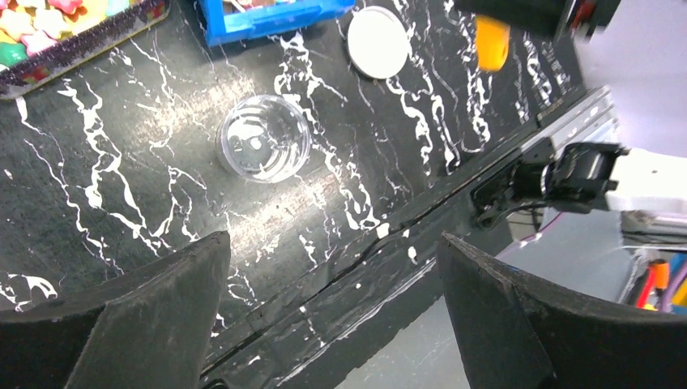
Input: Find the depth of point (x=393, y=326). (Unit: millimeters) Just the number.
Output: 473
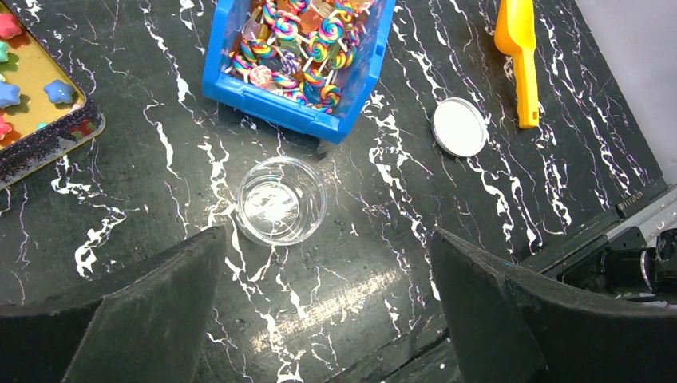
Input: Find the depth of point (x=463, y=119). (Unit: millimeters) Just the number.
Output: 482
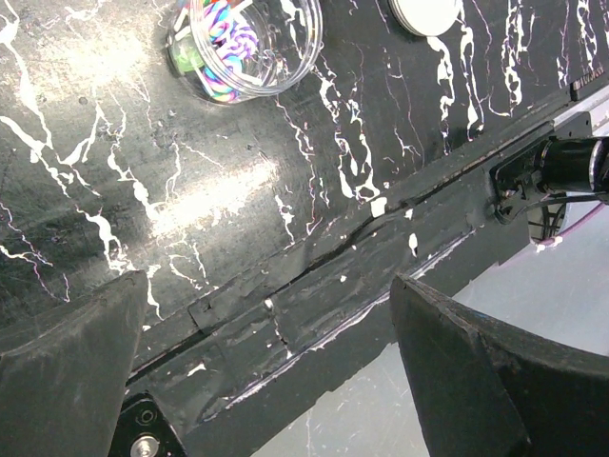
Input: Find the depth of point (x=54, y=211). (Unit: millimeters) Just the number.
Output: 245
